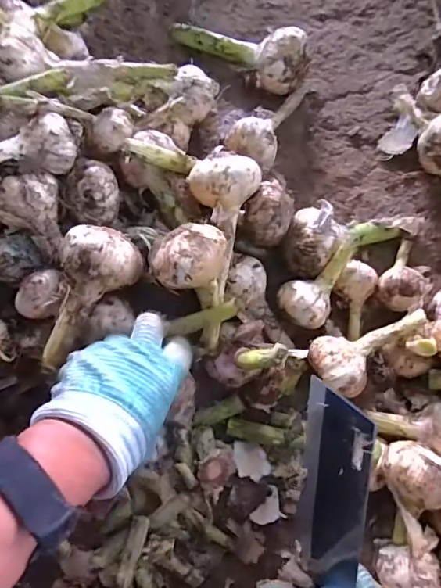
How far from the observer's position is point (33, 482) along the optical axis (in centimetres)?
22.5

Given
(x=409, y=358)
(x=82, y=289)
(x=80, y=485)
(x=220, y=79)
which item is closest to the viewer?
(x=80, y=485)

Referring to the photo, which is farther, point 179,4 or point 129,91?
point 179,4

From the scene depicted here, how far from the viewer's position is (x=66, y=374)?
29.6 centimetres

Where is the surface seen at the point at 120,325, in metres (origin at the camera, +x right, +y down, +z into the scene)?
(-0.082, 0.026, 0.358)

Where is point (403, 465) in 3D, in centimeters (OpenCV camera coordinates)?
(13.8, 13.0, 32.9)

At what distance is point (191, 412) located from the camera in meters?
0.389

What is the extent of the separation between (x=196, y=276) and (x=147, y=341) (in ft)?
0.206

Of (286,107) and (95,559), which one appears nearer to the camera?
(95,559)

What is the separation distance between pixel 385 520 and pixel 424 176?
0.338m

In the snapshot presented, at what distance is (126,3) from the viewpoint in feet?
1.735

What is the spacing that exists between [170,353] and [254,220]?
144 millimetres

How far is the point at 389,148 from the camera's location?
0.466 m

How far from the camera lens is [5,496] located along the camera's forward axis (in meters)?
0.218

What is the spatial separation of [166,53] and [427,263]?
1.234ft

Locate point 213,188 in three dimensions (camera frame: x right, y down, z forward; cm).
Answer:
(-0.5, -8.6, 35.8)

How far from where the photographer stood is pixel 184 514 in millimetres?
372

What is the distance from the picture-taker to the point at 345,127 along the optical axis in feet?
1.582

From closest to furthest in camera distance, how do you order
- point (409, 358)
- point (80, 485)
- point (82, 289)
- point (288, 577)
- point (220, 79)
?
point (80, 485) < point (288, 577) < point (82, 289) < point (409, 358) < point (220, 79)

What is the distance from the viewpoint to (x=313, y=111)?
487mm

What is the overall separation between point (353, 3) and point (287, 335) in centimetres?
41.3

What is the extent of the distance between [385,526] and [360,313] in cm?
18.4

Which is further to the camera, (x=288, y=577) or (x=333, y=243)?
(x=333, y=243)
